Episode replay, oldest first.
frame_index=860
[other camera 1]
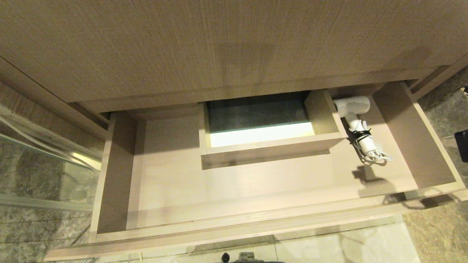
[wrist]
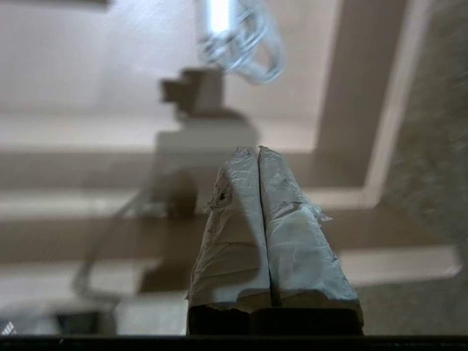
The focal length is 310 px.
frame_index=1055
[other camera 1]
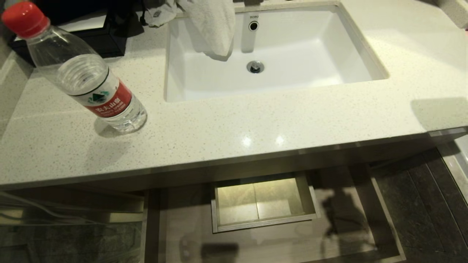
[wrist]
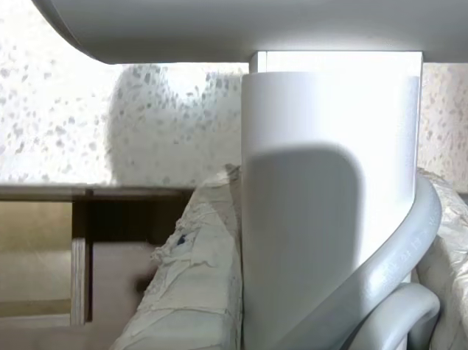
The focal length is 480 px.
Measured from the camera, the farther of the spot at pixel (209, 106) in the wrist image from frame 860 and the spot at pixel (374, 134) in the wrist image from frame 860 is the spot at pixel (209, 106) in the wrist image from frame 860.
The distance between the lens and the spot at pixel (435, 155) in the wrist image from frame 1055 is 12.1 inches.
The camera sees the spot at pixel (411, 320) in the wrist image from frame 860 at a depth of 16.3 inches.
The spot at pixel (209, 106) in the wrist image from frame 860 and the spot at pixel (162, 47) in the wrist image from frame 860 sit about 3.2 inches from each other.
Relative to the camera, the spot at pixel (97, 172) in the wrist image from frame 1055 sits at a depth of 10.4 inches.
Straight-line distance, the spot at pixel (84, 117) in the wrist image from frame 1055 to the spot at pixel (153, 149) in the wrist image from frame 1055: 1.5 inches.
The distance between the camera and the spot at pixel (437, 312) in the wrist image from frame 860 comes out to 14.8 inches.
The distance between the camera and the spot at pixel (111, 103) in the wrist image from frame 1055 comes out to 10.6 inches.
